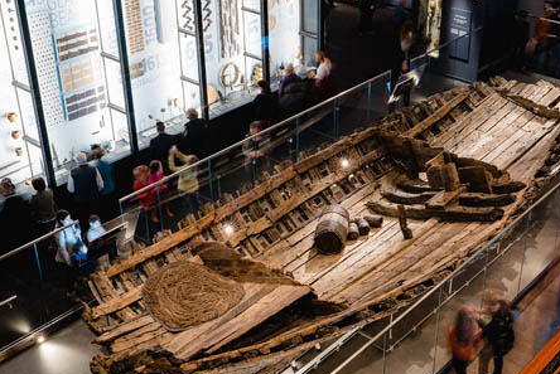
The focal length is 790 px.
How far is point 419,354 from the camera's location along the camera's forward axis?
8.55 metres

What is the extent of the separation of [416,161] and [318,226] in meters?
2.27

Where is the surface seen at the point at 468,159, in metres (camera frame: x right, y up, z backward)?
(2.55, 0.37, -10.57)

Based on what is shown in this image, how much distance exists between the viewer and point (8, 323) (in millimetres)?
9557

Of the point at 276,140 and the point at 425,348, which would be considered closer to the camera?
the point at 425,348

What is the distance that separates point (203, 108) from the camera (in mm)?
13125

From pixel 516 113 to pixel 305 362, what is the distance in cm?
624

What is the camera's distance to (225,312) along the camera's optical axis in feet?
25.1

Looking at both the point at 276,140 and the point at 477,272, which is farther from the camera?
the point at 276,140

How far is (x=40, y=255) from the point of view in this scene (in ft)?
31.4

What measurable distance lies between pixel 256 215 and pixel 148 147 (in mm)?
3361

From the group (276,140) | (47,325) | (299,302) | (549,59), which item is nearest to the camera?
(299,302)

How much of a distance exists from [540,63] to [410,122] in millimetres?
5378

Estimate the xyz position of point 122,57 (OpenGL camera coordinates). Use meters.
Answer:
(-2.29, 1.90, -11.64)

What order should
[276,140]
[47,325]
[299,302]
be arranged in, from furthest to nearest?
[276,140] > [47,325] > [299,302]

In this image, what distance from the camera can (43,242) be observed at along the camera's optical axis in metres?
9.56

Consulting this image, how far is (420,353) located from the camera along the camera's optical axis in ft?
28.1

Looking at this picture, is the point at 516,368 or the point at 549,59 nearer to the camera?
the point at 516,368

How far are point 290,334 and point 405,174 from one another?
413cm

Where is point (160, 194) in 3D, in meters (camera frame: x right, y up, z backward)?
(-1.50, -0.09, -10.09)

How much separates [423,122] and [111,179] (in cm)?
455

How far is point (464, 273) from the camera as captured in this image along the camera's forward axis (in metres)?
8.68

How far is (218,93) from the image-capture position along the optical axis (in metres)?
13.5
